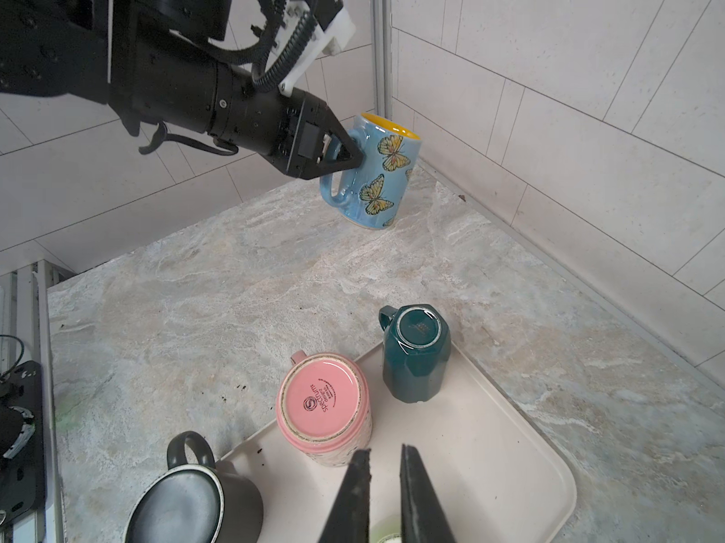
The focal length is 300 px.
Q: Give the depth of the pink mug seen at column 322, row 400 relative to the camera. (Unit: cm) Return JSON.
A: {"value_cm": 28.2}
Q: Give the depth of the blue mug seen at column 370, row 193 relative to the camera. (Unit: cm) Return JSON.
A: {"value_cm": 36.9}
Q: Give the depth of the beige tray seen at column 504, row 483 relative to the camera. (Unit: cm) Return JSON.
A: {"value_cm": 33.9}
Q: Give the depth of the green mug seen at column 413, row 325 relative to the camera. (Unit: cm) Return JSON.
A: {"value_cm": 32.5}
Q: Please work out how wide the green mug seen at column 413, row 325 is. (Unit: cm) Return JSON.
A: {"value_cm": 7.3}
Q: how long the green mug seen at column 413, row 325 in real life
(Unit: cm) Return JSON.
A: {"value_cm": 11.8}
